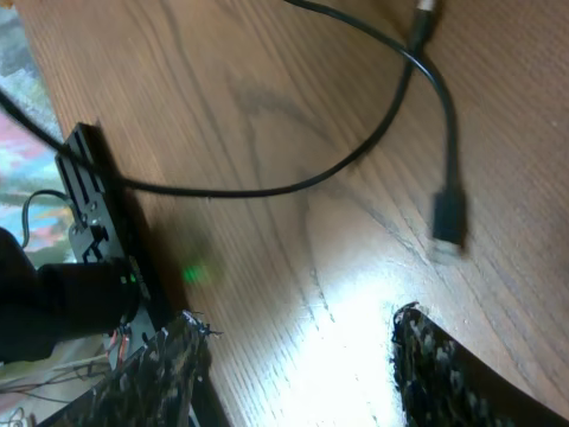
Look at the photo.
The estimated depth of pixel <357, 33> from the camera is 10.4 inches.
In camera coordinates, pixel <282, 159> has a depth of 11.5 inches.
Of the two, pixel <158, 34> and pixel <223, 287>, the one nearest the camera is pixel <223, 287>.
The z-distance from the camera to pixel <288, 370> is 10.8 inches.
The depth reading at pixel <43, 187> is 38.1 inches.
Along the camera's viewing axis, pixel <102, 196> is 14.7 inches out.
